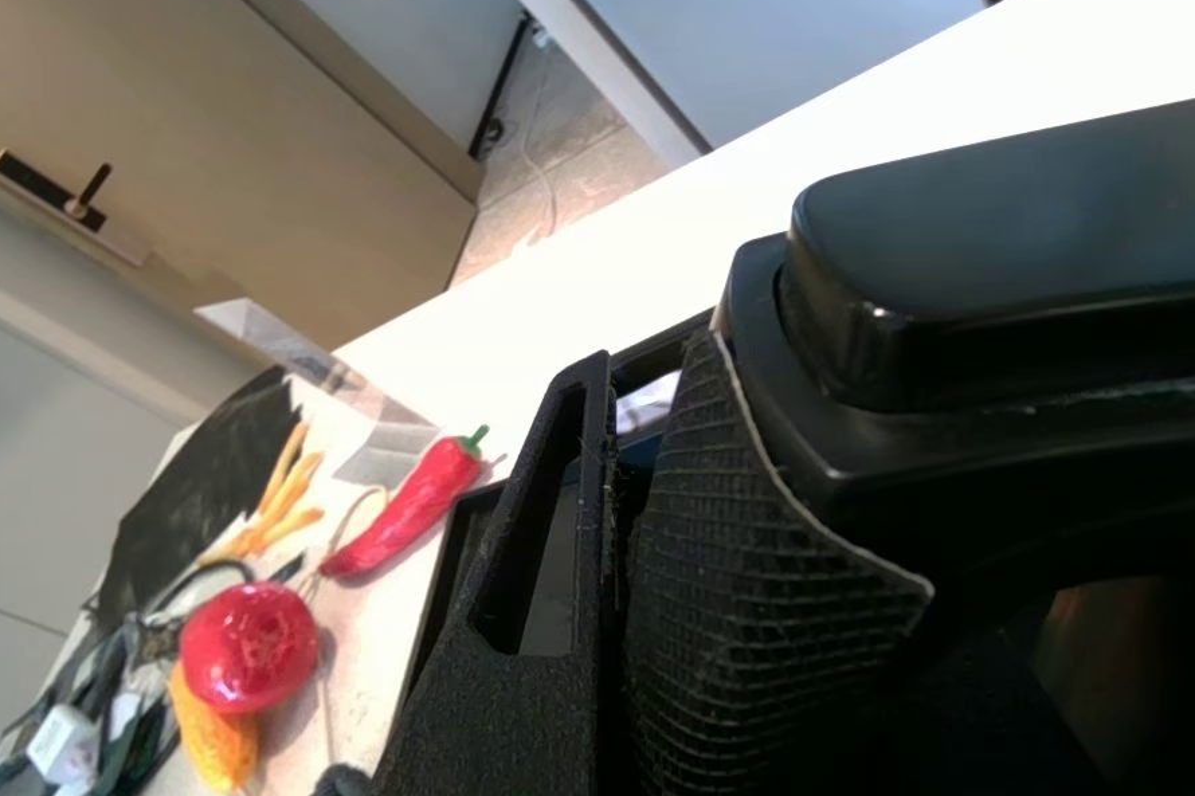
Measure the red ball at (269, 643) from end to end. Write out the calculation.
True size ≈ 8.0 cm
Edge pixels: (181, 664), (317, 632)
Size in the image = √((317 - 181)² + (664 - 632)²) = 140 px
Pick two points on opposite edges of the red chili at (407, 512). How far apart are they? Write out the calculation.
True size ≈ 13.5 cm
Edge pixels: (350, 575), (487, 427)
Size in the image = √((487 - 350)² + (575 - 427)²) = 202 px
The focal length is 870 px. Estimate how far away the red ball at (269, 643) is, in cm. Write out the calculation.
Depth = focal length · true size / size in the image = 870 · 8.0 / 140 = 49.7 cm
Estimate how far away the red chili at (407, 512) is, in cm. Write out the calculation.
Depth = focal length · true size / size in the image = 870 · 13.5 / 202 = 58.1 cm
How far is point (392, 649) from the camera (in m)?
0.515
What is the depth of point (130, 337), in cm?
221.2
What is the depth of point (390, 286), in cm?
275.9
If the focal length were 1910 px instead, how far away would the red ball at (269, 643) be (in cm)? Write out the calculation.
Depth = focal length · true size / size in the image = 1910 · 8.0 / 140 = 109.1 cm
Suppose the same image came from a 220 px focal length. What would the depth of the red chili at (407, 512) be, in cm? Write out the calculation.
Depth = focal length · true size / size in the image = 220 · 13.5 / 202 = 14.7 cm
